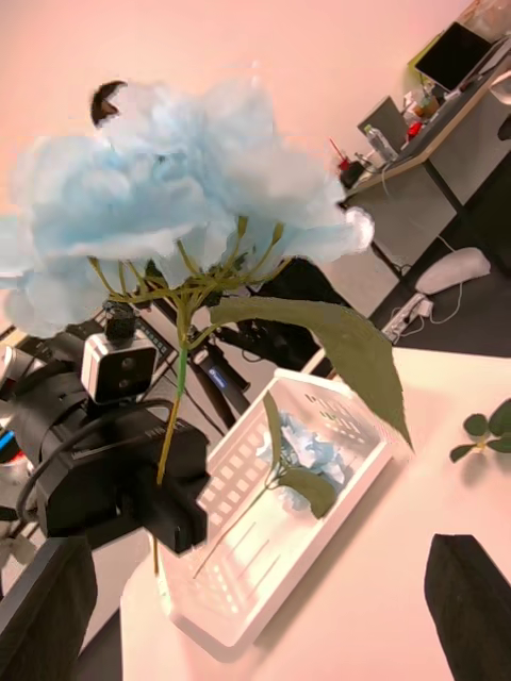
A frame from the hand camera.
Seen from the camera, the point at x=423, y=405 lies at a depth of 61 centimeters.
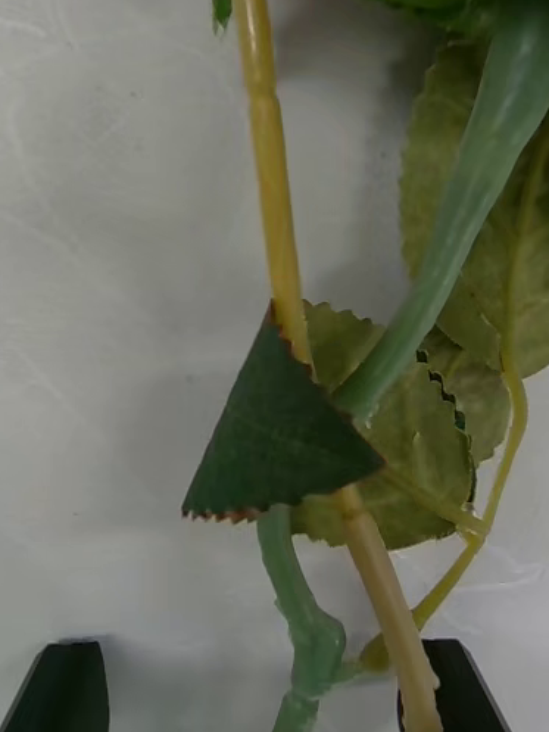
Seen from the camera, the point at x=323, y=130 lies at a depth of 9 centimeters.
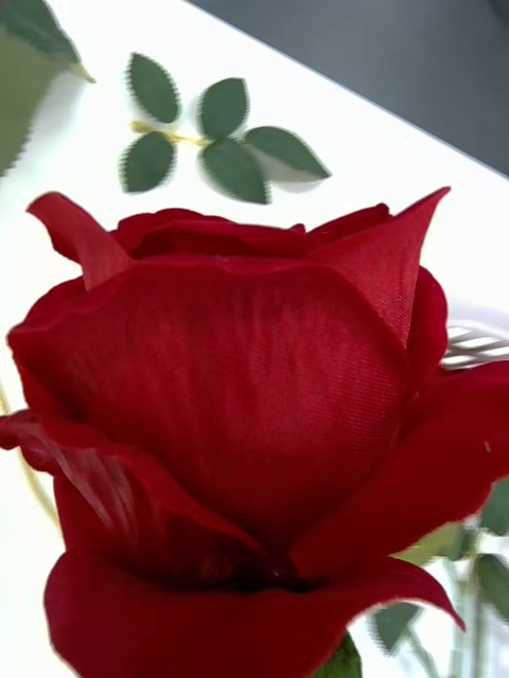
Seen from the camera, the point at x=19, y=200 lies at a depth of 24 centimeters.
